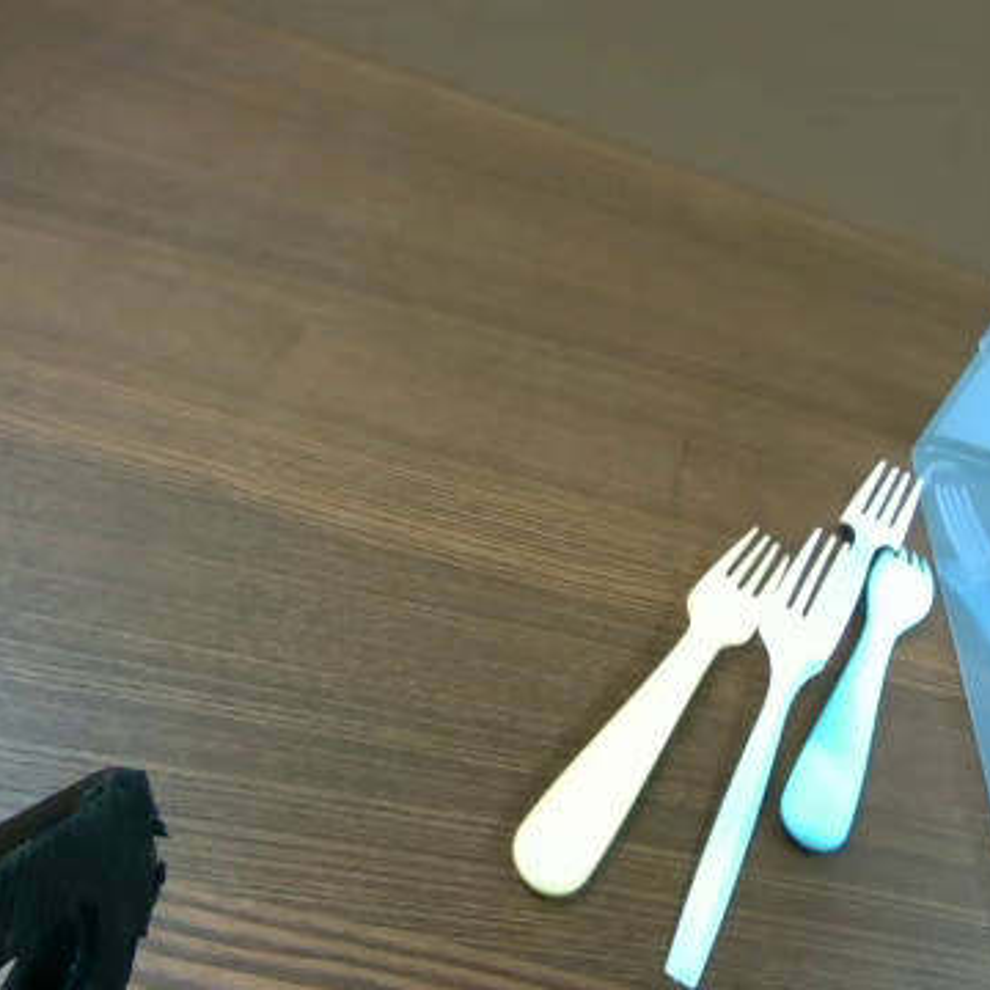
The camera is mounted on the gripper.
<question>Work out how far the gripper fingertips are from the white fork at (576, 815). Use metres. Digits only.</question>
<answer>0.156</answer>
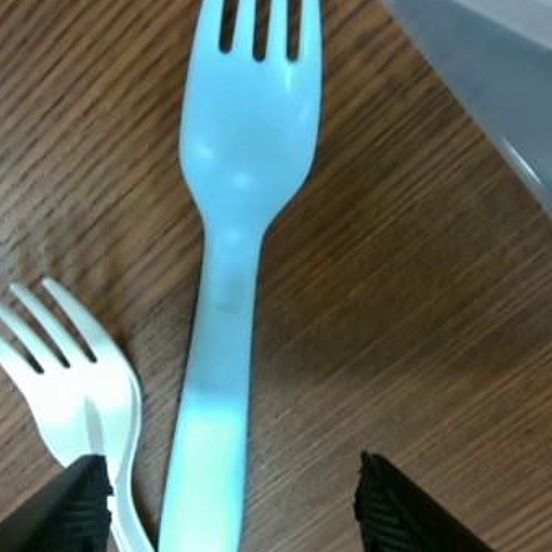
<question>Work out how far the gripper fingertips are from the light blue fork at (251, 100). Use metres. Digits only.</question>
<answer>0.068</answer>
